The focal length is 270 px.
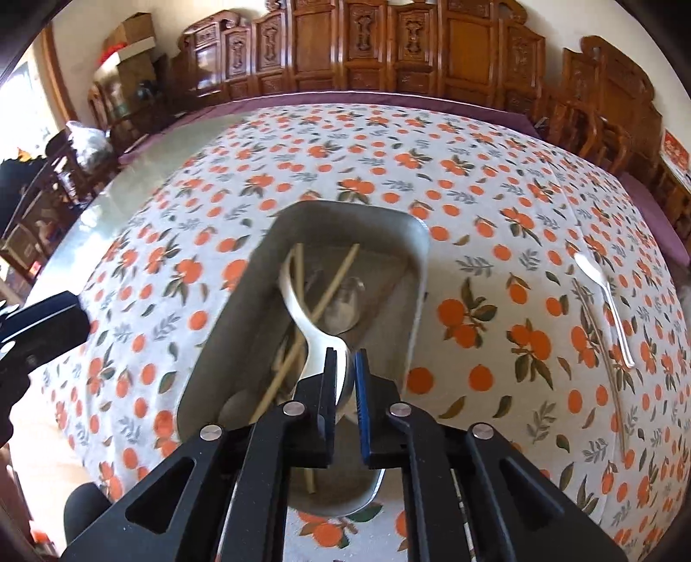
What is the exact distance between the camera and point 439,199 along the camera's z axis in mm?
289

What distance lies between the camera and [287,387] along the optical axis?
0.179m

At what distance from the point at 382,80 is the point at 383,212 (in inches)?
44.79

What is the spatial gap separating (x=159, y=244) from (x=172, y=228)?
0.100 ft

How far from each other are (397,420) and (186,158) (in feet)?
2.000

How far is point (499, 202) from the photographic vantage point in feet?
0.931

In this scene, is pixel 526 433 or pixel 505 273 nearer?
pixel 526 433

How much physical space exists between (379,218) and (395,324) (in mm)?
85

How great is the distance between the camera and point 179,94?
1.149m

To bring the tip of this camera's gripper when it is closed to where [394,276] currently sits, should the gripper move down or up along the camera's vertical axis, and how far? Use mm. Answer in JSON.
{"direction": "up", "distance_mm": 50}

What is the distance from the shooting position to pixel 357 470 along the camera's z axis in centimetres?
14.9

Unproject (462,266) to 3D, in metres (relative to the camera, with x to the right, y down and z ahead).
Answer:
(0.112, -0.024, 0.233)

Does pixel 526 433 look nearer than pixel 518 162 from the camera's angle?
Yes

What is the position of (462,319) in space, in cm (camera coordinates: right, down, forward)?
(9.8, 2.3, 20.4)

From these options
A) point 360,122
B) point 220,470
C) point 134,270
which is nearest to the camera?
point 220,470

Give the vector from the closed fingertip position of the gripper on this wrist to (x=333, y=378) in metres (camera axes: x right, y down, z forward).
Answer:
(-0.005, -0.003, -0.032)

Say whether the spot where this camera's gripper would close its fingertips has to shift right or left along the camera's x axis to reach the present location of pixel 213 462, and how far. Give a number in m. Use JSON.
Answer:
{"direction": "left", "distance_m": 0.036}

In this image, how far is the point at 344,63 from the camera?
888 mm

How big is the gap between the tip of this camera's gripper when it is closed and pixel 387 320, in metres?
0.086

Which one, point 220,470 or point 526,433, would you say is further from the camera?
point 526,433

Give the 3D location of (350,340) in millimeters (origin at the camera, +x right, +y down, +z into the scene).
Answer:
(5, 37, 201)

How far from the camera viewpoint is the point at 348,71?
913 mm

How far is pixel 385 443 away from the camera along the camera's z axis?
69 mm

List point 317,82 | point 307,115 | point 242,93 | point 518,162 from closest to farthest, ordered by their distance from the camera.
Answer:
point 518,162 < point 307,115 < point 317,82 < point 242,93

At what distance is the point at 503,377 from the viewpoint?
173mm

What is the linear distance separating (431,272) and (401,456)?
0.190 meters

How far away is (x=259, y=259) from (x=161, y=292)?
0.152 m
